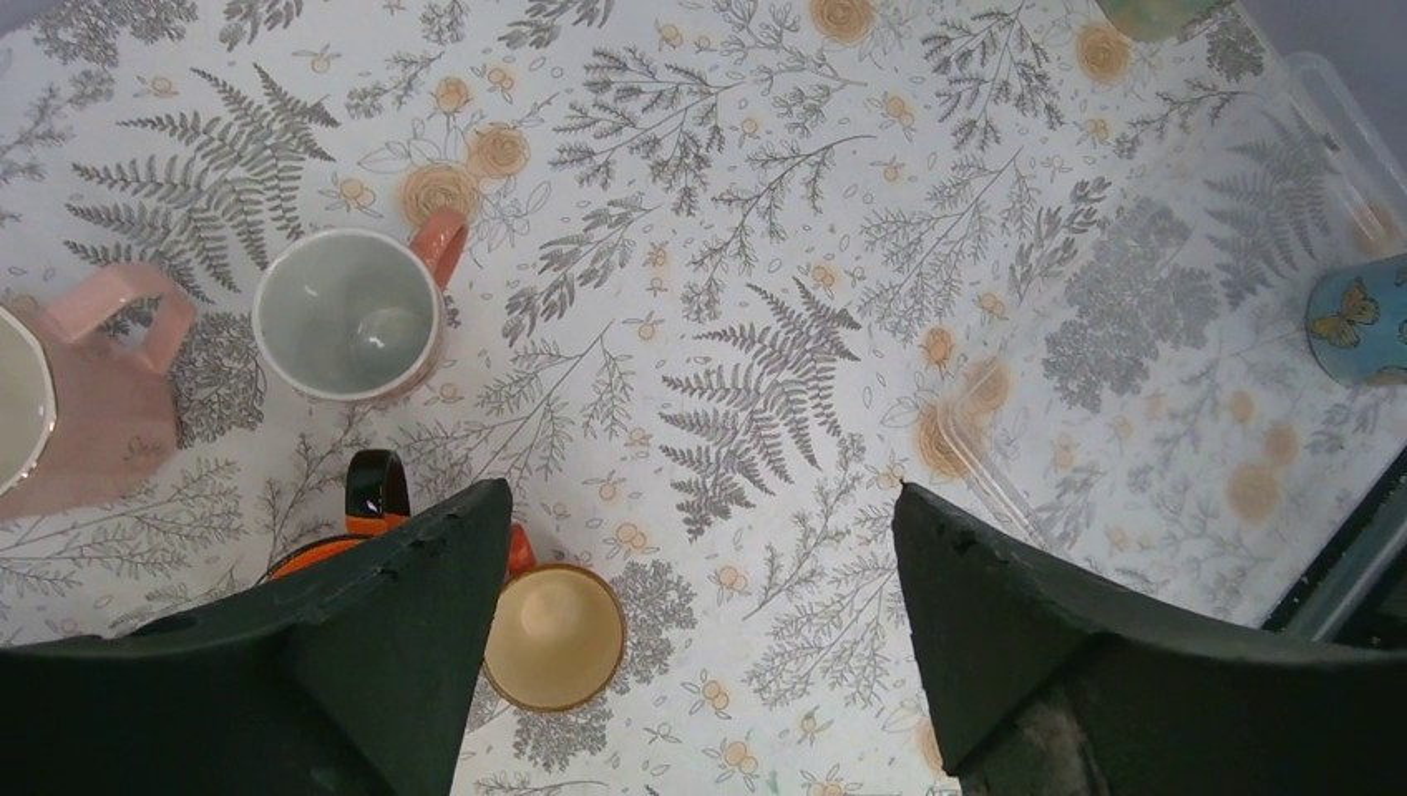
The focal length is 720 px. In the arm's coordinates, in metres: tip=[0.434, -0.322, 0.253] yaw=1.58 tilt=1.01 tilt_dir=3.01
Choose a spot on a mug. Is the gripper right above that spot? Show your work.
Mug: at (85, 388)
Where the gripper would land: (609, 493)
Error right in the picture ≈ -0.193 m
Error up in the picture ≈ 0.037 m
Picture right, in the arm's axes = (cos(yaw), sin(yaw)) = (cos(1.58), sin(1.58)) = (-0.009, 1.000)
Picture up, in the arm's axes = (-sin(yaw), cos(yaw)) = (-1.000, -0.009)
Move = error right · picture right + error up · picture up = -0.193 · (-0.009, 1.000) + 0.037 · (-1.000, -0.009) = (-0.035, -0.193) m
New position = tip + move = (0.434, -0.322) + (-0.035, -0.193) = (0.399, -0.515) m
Distance to move = √((-0.035)² + (-0.193)²) = 0.196 m
Lined up (within 0.02 m)? 0.196 ≥ 0.02, so no
